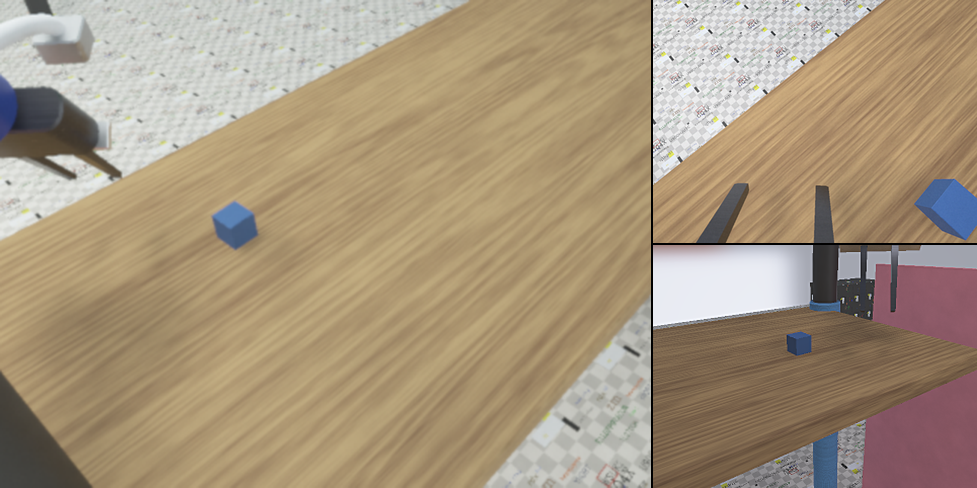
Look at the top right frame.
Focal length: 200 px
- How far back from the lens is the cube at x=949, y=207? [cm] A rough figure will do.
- 15 cm
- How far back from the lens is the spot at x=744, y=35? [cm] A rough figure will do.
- 134 cm
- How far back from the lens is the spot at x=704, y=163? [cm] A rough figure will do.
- 19 cm
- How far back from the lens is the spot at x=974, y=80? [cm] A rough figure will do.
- 21 cm
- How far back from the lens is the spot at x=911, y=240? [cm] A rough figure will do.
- 17 cm
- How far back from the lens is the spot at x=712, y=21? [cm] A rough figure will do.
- 137 cm
